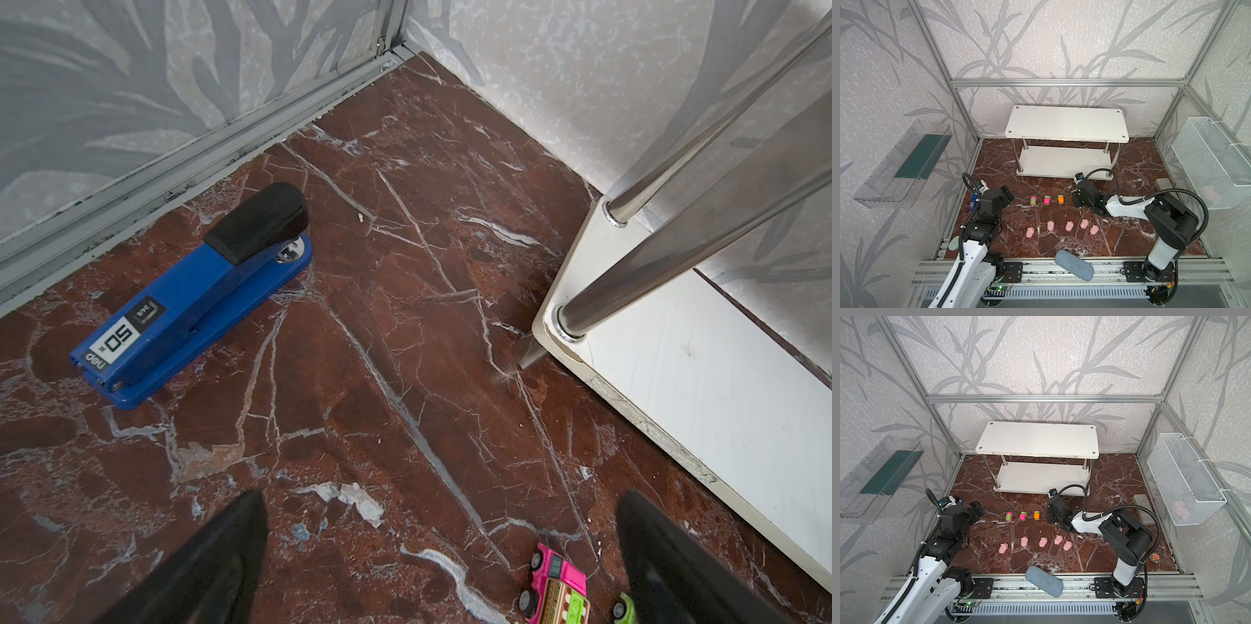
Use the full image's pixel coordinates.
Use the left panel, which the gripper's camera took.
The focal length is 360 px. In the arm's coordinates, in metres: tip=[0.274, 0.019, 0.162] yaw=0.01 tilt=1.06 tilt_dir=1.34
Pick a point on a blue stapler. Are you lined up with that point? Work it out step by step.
Blue stapler: pixel (193, 299)
Going straight down, the gripper lands at: (336, 533)
Gap right in the picture ≈ -0.101 m
Gap up in the picture ≈ 0.102 m
Picture right, in the arm's axes = (cos(yaw), sin(yaw)) = (cos(0.01), sin(0.01)) = (1.000, 0.010)
Picture up, in the arm's axes = (-sin(yaw), cos(yaw)) = (-0.010, 1.000)
Move = gap right × picture right + gap up × picture up = -0.101 × (1.000, 0.010) + 0.102 × (-0.010, 1.000) = (-0.102, 0.101) m
Goal = tip + move = (0.274, 0.019) + (-0.102, 0.101) = (0.172, 0.120) m
Length of the move = √((-0.102)² + 0.101²) = 0.144 m
Lined up (within 0.02 m)? 0.144 ≥ 0.02, so no
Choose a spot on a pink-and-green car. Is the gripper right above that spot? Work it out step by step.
Pink-and-green car: pixel (556, 590)
Going straight down, the gripper lands at: (336, 533)
Gap right in the picture ≈ 0.131 m
Gap up in the picture ≈ -0.028 m
Picture right, in the arm's axes = (cos(yaw), sin(yaw)) = (cos(0.01), sin(0.01)) = (1.000, 0.010)
Picture up, in the arm's axes = (-sin(yaw), cos(yaw)) = (-0.010, 1.000)
Move = gap right × picture right + gap up × picture up = 0.131 × (1.000, 0.010) + (-0.028) × (-0.010, 1.000) = (0.131, -0.027) m
Goal = tip + move = (0.274, 0.019) + (0.131, -0.027) = (0.405, -0.008) m
Length of the move = √(0.131² + (-0.027)²) = 0.134 m
Lined up (within 0.02 m)? 0.134 ≥ 0.02, so no
